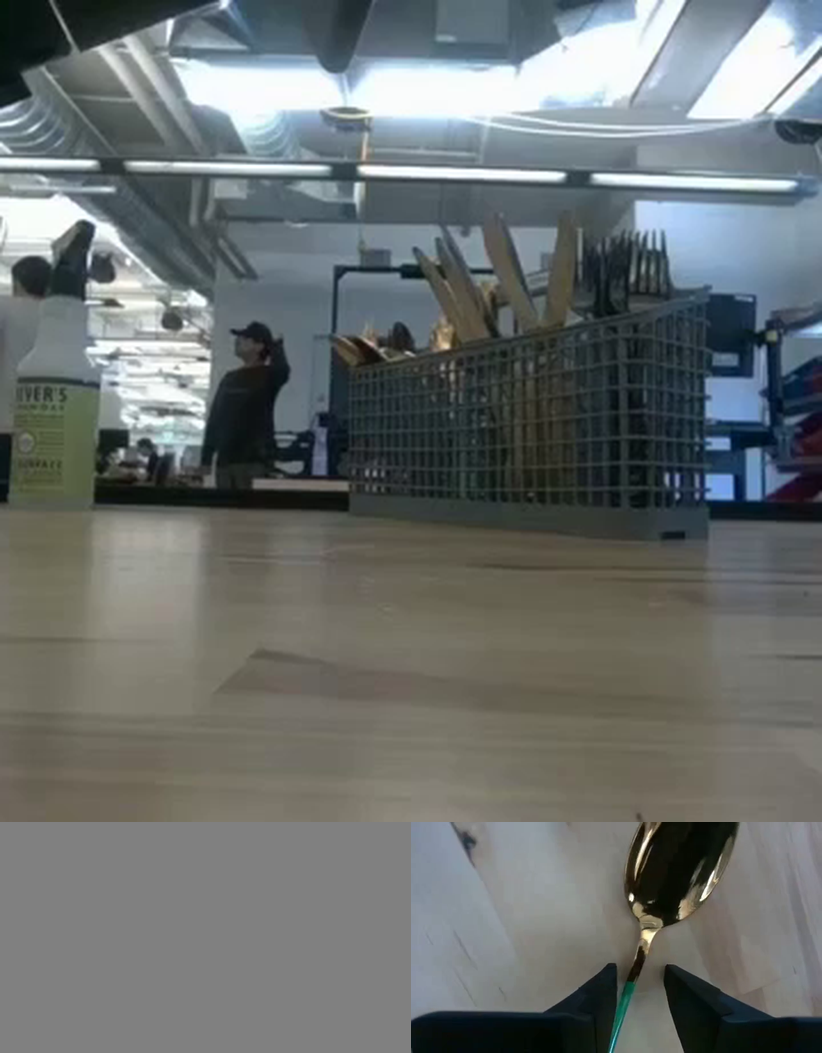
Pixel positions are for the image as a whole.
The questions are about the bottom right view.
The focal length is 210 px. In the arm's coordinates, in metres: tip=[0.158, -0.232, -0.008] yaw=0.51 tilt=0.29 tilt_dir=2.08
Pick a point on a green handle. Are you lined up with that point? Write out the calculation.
Green handle: pixel (622, 1008)
Where the gripper would land: (637, 975)
Offset right in the image ≈ -0.008 m
Offset up in the image ≈ -0.017 m
Image right, in the arm's axes = (cos(yaw), sin(yaw)) = (cos(0.51), sin(0.51)) = (0.873, 0.488)
Image up, in the arm's axes = (-sin(yaw), cos(yaw)) = (-0.488, 0.873)
Move = offset right × image right + offset up × image up = -0.008 × (0.873, 0.488) + (-0.017) × (-0.488, 0.873) = (0.001, -0.019) m
Target = tip + move = (0.158, -0.232) + (0.001, -0.019) = (0.159, -0.251) m
Distance to move = √(0.001² + (-0.019)²) = 0.019 m
Lined up (within 0.02 m)? 0.019 < 0.02, so yes
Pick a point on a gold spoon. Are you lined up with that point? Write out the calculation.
Gold spoon: pixel (677, 869)
Where the gripper would land: (637, 975)
Offset right in the image ≈ 0.016 m
Offset up in the image ≈ 0.049 m
Image right, in the arm's axes = (cos(yaw), sin(yaw)) = (cos(0.51), sin(0.51)) = (0.873, 0.488)
Image up, in the arm's axes = (-sin(yaw), cos(yaw)) = (-0.488, 0.873)
Move = offset right × image right + offset up × image up = 0.016 × (0.873, 0.488) + 0.049 × (-0.488, 0.873) = (-0.010, 0.051) m
Target = tip + move = (0.158, -0.232) + (-0.010, 0.051) = (0.148, -0.181) m
Distance to move = √((-0.010)² + 0.051²) = 0.052 m
Lined up (within 0.02 m)? 0.052 ≥ 0.02, so no
